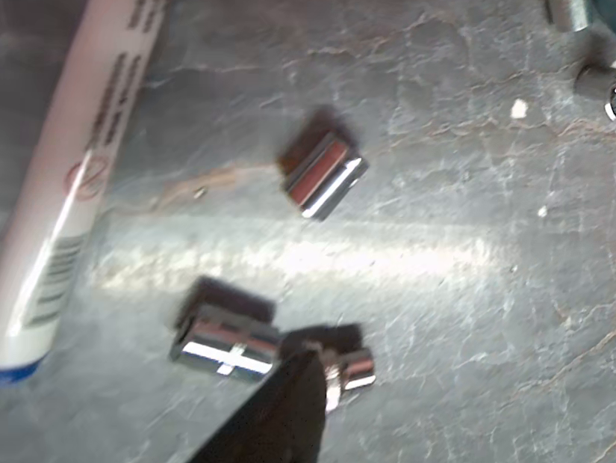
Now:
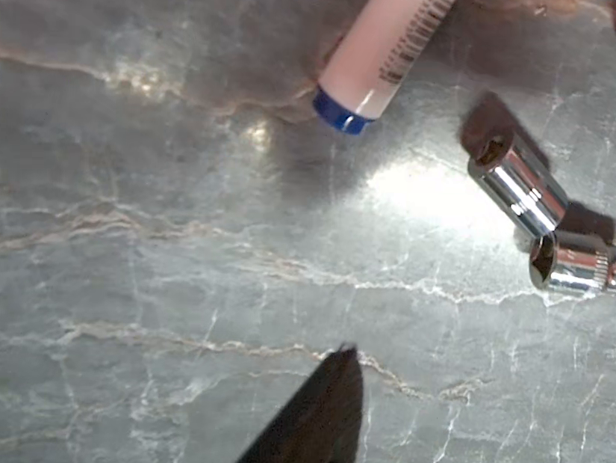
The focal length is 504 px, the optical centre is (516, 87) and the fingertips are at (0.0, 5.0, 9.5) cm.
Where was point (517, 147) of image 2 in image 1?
[208, 316]
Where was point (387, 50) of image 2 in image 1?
[24, 303]
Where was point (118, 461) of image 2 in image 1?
out of view
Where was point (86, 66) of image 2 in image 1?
out of view
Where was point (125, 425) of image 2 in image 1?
out of view
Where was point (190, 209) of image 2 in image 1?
out of view
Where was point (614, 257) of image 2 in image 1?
[345, 363]
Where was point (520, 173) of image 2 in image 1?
[214, 338]
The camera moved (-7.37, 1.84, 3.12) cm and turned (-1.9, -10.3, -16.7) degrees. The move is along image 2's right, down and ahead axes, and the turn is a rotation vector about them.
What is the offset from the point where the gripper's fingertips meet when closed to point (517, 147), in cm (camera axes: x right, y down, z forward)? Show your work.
Match in image 1: (208, 316)
Lens distortion: small
Without the rotation = (208, 316) rotated by (1.9, 10.3, 16.7) degrees = (280, 201)
Parallax in x = 280 − 517 = -237 px
Pixels from centre = 280 − 516 = -236 px
Depth = (focal length × move right − pixels from centre × move ahead) / parallax = (504 × (-7.37) − (-236) × 3.12) / (-237) = (-3714.48 − (-736.32)) / (-237) = -2978.16 / (-237) = 12.6 cm
Right of the camera = (x − centre x) × depth / focal length = (517 − 516) × 12.6 / 504 = 0.0 cm
Down from the camera = (y − centre y) × depth / focal length = (147 − 87) × 12.6 / 504 = 1.5 cm
From the fingertips = (right, down, depth) − fingertips = (0.0, 1.5, 12.6) − (0.0, 5.0, 9.5) = (0.0, -3.5, 3.1) cm
If I closed now, would that point be between the fingertips? no
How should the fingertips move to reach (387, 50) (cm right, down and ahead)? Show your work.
Match in image 1: (24, 303)
Lens distortion: small
Without the rotation = (24, 303) rotated by (1.9, 10.3, 16.7) degrees = (148, 139)
Parallax in x = 148 − 387 = -239 px
Pixels from centre = 148 − 516 = -368 px
Depth = (focal length × move right − pixels from centre × move ahead) / parallax = (504 × (-7.37) − (-368) × 3.12) / (-239) = (-3714.48 − (-1148.16)) / (-239) = -2566.32 / (-239) = 10.7 cm
Right of the camera = (x − centre x) × depth / focal length = (387 − 516) × 10.7 / 504 = -2.7 cm
Down from the camera = (y − centre y) × depth / focal length = (50 − 87) × 10.7 / 504 = -0.8 cm
From the fingertips = (right, down, depth) − fingertips = (-2.7, -0.8, 10.7) − (0.0, 5.0, 9.5) = (-2.7, -5.8, 1.2) cm
If I closed now, would that point be between the fingertips? no
